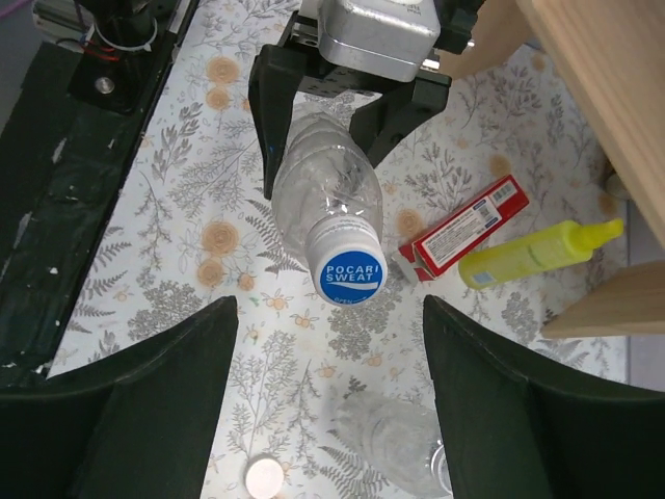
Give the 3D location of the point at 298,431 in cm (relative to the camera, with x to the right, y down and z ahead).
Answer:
(-3.6, 19.0, 43.3)

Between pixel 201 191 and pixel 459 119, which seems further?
pixel 459 119

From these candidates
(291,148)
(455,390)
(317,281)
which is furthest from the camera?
(291,148)

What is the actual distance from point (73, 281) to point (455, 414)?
16.51 inches

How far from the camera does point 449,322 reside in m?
0.117

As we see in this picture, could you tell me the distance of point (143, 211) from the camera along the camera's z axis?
43.9 cm

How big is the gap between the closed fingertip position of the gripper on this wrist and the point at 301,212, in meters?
0.054

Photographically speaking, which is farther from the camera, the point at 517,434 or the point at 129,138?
the point at 129,138

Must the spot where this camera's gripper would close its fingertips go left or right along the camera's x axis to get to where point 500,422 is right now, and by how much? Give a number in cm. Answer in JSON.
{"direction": "right", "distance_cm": 3.5}

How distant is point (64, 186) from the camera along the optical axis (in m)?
0.426

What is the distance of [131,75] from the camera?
0.466 m

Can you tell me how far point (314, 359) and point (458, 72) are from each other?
0.447m

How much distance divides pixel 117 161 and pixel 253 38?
0.774 ft

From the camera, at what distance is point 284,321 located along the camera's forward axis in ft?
1.495

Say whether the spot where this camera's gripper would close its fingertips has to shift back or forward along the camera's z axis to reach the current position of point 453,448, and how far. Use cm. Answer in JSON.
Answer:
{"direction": "back", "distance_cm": 3.7}

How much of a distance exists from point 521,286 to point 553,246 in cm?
17.8

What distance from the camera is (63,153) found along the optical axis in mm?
432

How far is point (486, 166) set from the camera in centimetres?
58.8

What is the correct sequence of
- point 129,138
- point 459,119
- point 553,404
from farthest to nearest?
1. point 459,119
2. point 129,138
3. point 553,404

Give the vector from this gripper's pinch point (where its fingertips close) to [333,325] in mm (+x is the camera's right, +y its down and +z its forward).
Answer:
(2, 63, 321)

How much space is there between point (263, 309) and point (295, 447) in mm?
150

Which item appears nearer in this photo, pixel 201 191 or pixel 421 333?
pixel 201 191

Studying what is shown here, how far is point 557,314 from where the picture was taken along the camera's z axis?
56.5 centimetres

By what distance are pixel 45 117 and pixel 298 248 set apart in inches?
15.99

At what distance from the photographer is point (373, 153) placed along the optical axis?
26.4 cm

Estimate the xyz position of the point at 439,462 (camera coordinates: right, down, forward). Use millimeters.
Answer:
(72, 140, 274)

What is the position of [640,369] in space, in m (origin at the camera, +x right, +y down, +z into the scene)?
(0.439, 0.165, 0.576)
